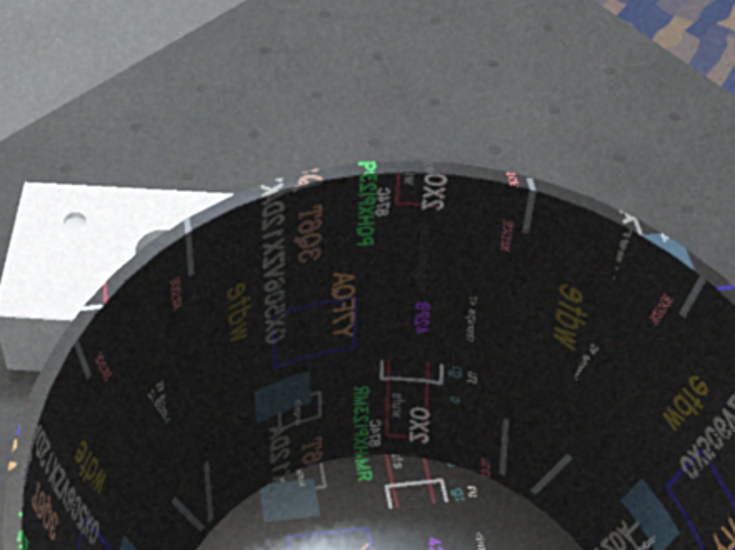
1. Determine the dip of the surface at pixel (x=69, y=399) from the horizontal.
around 85 degrees
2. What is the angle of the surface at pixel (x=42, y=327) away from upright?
around 0 degrees
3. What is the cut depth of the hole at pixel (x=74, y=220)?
around 0.4 centimeters
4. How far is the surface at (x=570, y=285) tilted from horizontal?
around 82 degrees
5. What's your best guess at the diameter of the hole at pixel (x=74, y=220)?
around 0.9 centimeters
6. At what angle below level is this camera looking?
around 54 degrees
